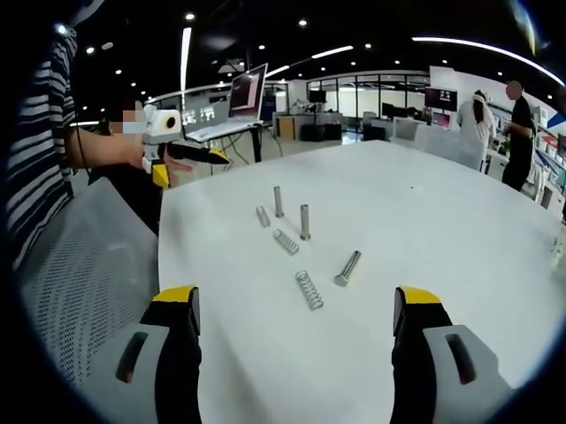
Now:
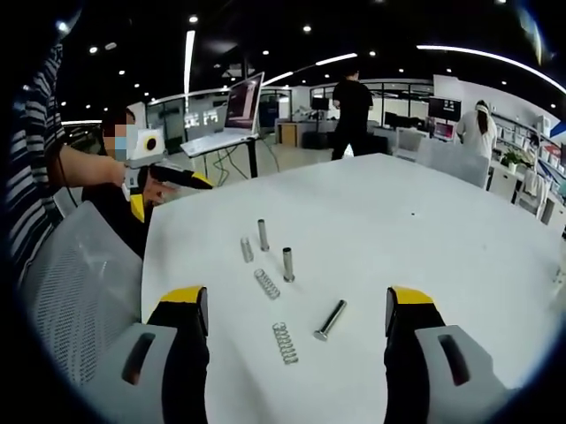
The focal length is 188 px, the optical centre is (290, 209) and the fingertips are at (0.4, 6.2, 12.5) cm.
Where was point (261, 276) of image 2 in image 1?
[279, 236]
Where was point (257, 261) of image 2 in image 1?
[274, 225]
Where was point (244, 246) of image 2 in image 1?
[260, 214]
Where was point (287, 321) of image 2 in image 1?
[309, 270]
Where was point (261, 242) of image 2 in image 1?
[276, 209]
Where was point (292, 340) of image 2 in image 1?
[315, 286]
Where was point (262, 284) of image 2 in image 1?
[280, 243]
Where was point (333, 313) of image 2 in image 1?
[350, 261]
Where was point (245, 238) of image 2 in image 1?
[260, 208]
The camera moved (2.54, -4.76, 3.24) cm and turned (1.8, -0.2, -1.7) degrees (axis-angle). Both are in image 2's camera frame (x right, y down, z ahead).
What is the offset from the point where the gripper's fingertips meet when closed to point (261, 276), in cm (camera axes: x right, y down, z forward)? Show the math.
Match in image 1: (279, 236)
Lens distortion: too large to triangulate
Depth by eye ≈ 26.2 cm
Right of the camera ≈ -4.3 cm
Down from the camera ≈ 10.0 cm
Offset = (right, down, depth) − fingertips = (-4.3, 10.0, 26.2) − (0.4, 6.2, 12.5) = (-4.7, 3.8, 13.7) cm
Between the fingers? no
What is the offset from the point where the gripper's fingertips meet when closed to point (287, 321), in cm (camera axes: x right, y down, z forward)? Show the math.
Match in image 1: (309, 270)
Lens distortion: too large to triangulate
Depth by eye ≈ 20.0 cm
Right of the camera ≈ -0.3 cm
Down from the camera ≈ 13.8 cm
Offset = (right, down, depth) − fingertips = (-0.3, 13.8, 20.0) − (0.4, 6.2, 12.5) = (-0.7, 7.6, 7.5) cm
Between the fingers? no
